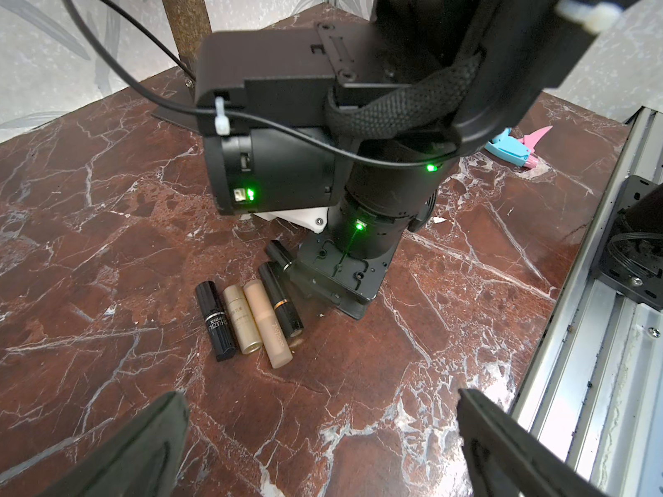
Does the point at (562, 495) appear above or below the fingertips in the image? In the image, the point at (562, 495) is below the fingertips.
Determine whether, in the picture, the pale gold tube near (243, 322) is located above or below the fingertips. In the picture, the pale gold tube near (243, 322) is above the fingertips.
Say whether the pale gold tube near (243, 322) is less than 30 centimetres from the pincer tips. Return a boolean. True
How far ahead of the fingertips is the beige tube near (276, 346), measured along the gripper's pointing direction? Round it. That'd be 5 inches.
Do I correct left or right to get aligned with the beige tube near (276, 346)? Left, as far as I can tell.
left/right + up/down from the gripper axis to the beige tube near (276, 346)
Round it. It's 2 inches left and 4 inches down.
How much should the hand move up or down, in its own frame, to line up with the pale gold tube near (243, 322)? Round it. Move 4 inches down.
